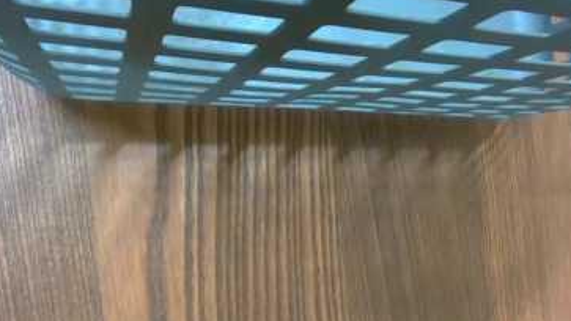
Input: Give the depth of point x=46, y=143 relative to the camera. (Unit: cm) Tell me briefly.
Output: Approximately 28.7 centimetres.
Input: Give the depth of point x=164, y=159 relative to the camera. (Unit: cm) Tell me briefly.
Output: Approximately 30.8 centimetres.
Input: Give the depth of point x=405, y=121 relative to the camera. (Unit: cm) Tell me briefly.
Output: Approximately 36.8 centimetres.
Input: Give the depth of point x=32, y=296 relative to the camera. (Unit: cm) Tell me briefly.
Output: Approximately 27.3 centimetres.
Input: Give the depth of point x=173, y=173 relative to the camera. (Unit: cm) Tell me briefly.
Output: Approximately 30.8 centimetres.
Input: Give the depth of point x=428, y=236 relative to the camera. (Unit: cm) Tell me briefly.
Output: Approximately 36.2 centimetres.
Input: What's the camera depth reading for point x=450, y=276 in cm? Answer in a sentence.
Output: The depth is 36.4 centimetres.
